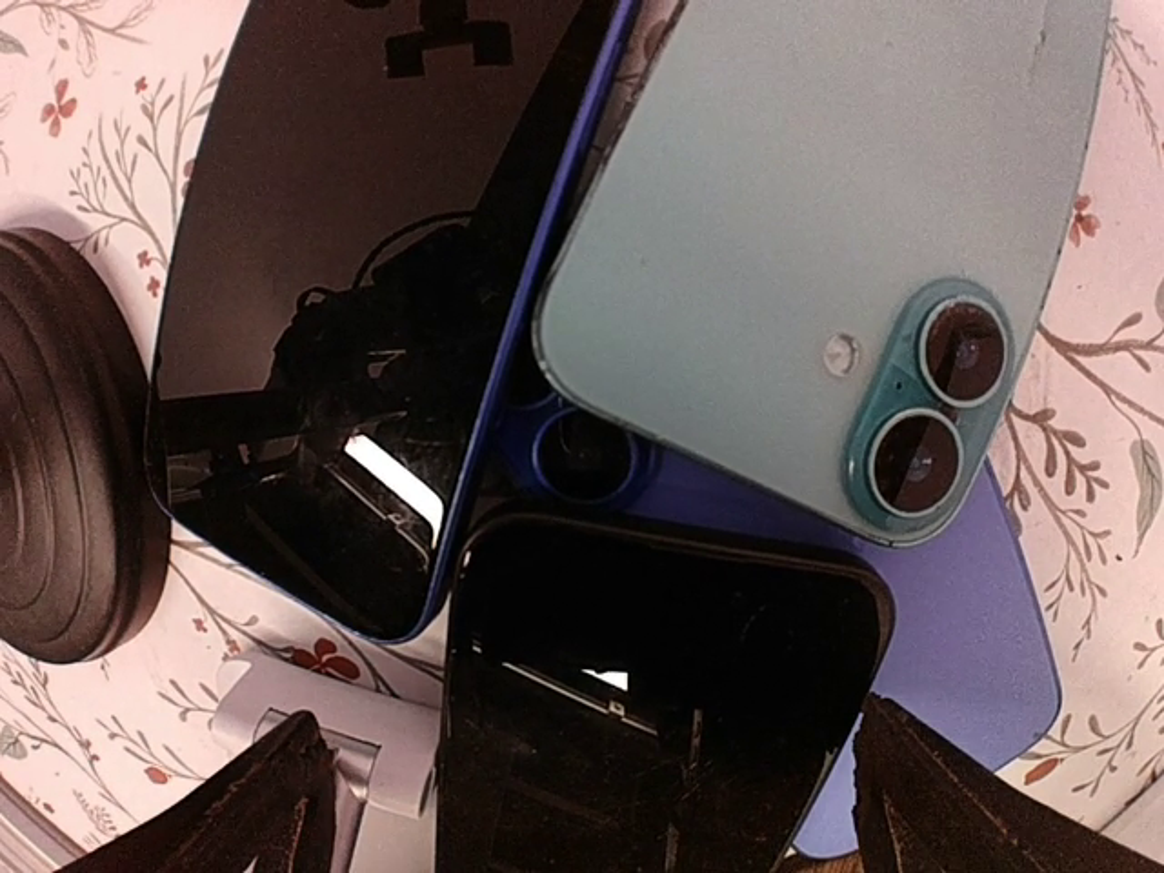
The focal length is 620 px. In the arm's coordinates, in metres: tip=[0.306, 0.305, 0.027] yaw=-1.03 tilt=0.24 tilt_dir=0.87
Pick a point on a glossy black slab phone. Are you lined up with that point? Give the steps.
Glossy black slab phone: at (657, 686)
Spot straight below the gripper: (594, 738)
Gap right in the image ~ 0.010 m
Gap up in the image ~ 0.011 m
Image right, in the arm's axes = (cos(yaw), sin(yaw)) = (cos(-1.03), sin(-1.03)) = (0.515, -0.857)
Image up, in the arm's axes = (-sin(yaw), cos(yaw)) = (0.857, 0.515)
Move = gap right * image right + gap up * image up = 0.010 * (0.515, -0.857) + 0.011 * (0.857, 0.515) = (0.015, -0.003) m
Goal = tip + move = (0.306, 0.305) + (0.015, -0.003) = (0.321, 0.302) m
Length of the move = sqrt(0.015**2 + (-0.003)**2) = 0.015 m
Lined up (within 0.02 m)? 0.015 < 0.02, so yes
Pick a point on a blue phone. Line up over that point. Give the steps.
Blue phone: at (333, 353)
Spot straight below the gripper: (594, 738)
Gap right in the image ~ -0.038 m
Gap up in the image ~ 0.065 m
Image right, in the arm's axes = (cos(yaw), sin(yaw)) = (cos(-1.03), sin(-1.03)) = (0.515, -0.857)
Image up, in the arm's axes = (-sin(yaw), cos(yaw)) = (0.857, 0.515)
Move = gap right * image right + gap up * image up = -0.038 * (0.515, -0.857) + 0.065 * (0.857, 0.515) = (0.036, 0.066) m
Goal = tip + move = (0.306, 0.305) + (0.036, 0.066) = (0.342, 0.371) m
Length of the move = sqrt(0.036**2 + 0.066**2) = 0.075 m
Already lined up (within 0.02 m)? 0.075 >= 0.02, so no
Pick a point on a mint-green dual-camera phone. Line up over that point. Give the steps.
Mint-green dual-camera phone: at (802, 277)
Spot straight below the gripper: (594, 738)
Gap right in the image ~ 0.029 m
Gap up in the image ~ 0.074 m
Image right, in the arm's axes = (cos(yaw), sin(yaw)) = (cos(-1.03), sin(-1.03)) = (0.515, -0.857)
Image up, in the arm's axes = (-sin(yaw), cos(yaw)) = (0.857, 0.515)
Move = gap right * image right + gap up * image up = 0.029 * (0.515, -0.857) + 0.074 * (0.857, 0.515) = (0.078, 0.013) m
Goal = tip + move = (0.306, 0.305) + (0.078, 0.013) = (0.384, 0.318) m
Length of the move = sqrt(0.078**2 + 0.013**2) = 0.079 m
Already lined up (within 0.02 m)? 0.079 >= 0.02, so no
